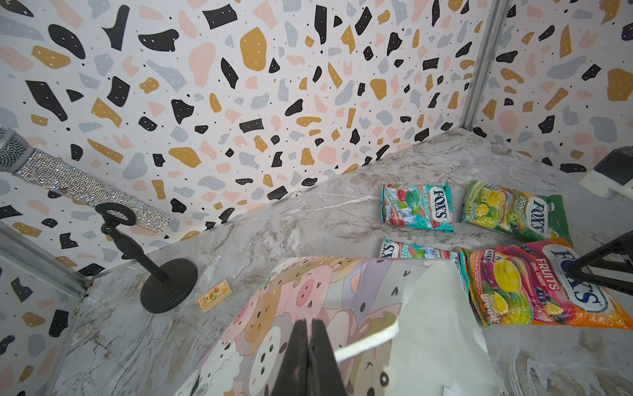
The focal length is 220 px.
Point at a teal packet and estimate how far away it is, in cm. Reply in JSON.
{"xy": [416, 205], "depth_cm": 47.4}
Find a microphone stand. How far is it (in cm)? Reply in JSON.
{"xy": [172, 279], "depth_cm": 47.0}
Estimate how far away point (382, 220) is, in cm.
48.2
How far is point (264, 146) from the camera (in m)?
0.550
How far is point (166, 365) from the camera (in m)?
0.372
